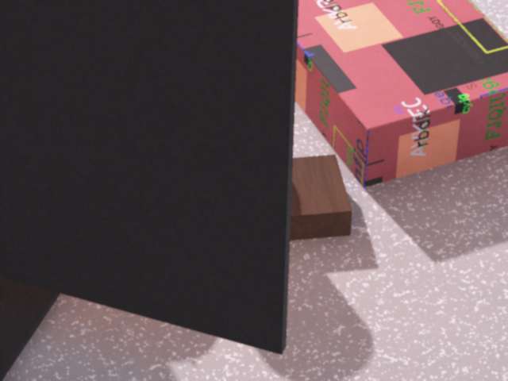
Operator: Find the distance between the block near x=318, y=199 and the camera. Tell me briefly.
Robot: About 1.40 m.
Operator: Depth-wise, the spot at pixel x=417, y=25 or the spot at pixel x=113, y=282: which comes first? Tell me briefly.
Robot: The spot at pixel x=113, y=282.
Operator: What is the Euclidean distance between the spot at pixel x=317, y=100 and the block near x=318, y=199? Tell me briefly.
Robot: Straight line: 0.12 m.
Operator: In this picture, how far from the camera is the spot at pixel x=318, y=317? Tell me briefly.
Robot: Roughly 1.34 m from the viewpoint.
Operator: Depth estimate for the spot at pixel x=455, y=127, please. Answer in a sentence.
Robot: The depth is 1.45 m.
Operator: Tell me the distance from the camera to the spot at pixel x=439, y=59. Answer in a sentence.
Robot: The camera is 1.48 m from the spot at pixel x=439, y=59.
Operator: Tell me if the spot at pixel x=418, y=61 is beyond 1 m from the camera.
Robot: Yes
